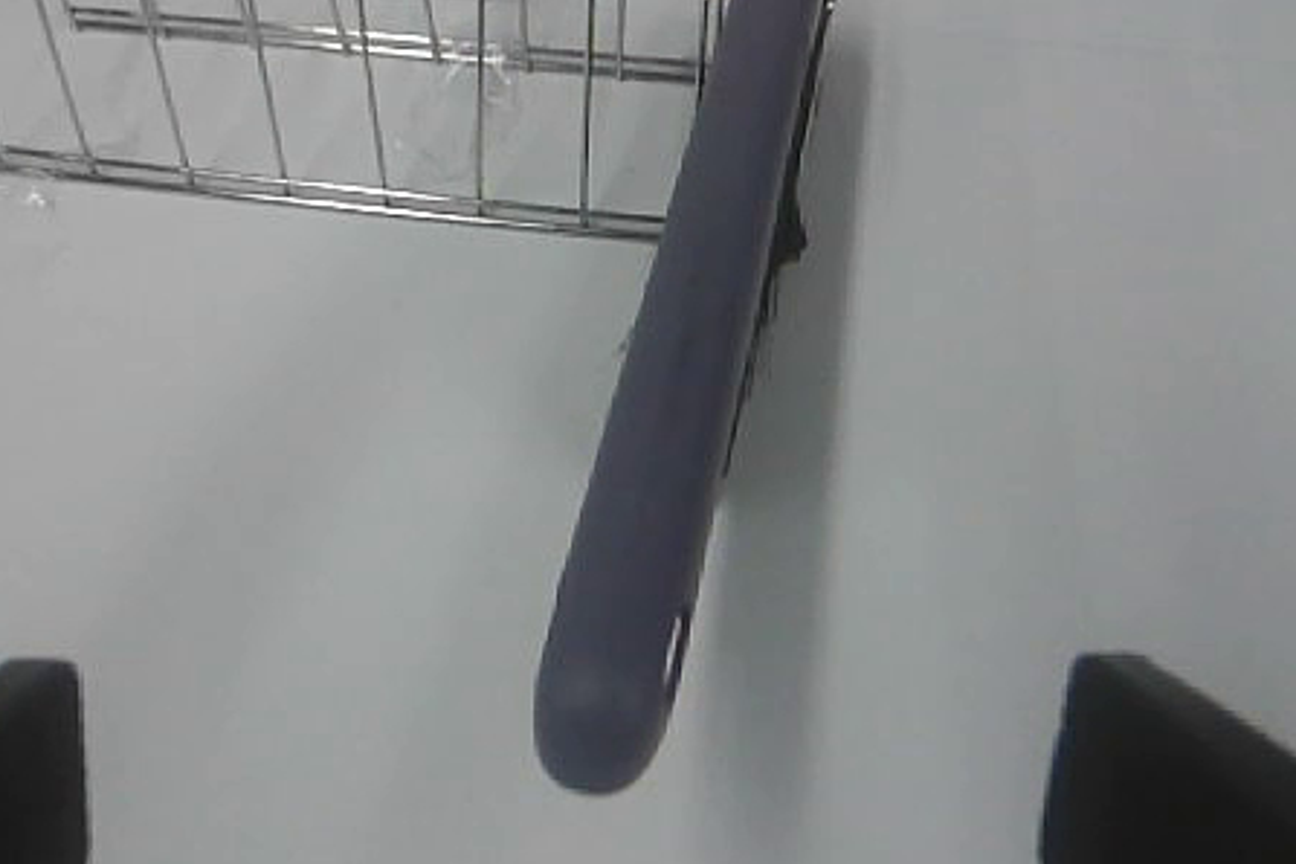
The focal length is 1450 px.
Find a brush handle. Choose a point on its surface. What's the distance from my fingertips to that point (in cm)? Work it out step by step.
Where the fingertips would meet: pixel (567, 759), depth: about 12.0 cm
Brush handle: pixel (697, 343), depth: about 33.1 cm
Forward = object depth - fingertip depth = 33.1 - 12.0 = 21.1 cm
Right of the fingertips: about 3.0 cm
Down from the fingertips: about -4.0 cm
Distance = sqrt(forward^2 + right^2 + down^2) = sqrt(21.1^2 + 3.0^2 + (-4.0)^2) = 21.7 cm
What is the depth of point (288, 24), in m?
0.572
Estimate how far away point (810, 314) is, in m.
0.494
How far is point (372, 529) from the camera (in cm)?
44.4
